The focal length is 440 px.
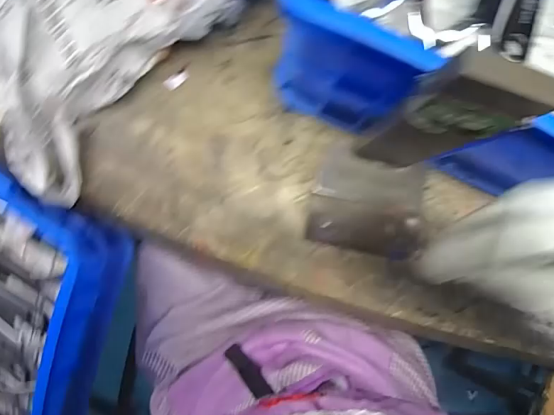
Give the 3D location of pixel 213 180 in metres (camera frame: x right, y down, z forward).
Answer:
(-0.061, -0.024, 0.409)

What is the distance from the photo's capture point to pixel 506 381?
111.5 cm

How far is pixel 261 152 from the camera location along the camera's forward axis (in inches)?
16.14

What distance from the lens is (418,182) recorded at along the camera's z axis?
0.378 metres

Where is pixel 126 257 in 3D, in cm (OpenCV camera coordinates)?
(-21.0, 6.5, 57.2)

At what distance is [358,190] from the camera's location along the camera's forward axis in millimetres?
370

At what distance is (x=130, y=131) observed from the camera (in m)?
0.407

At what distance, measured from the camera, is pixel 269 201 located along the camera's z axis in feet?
1.344

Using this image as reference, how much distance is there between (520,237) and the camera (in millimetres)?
168

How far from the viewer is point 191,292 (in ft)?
1.885

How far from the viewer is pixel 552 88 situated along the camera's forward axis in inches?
5.91

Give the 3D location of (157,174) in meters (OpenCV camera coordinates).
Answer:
(-0.117, -0.030, 0.409)
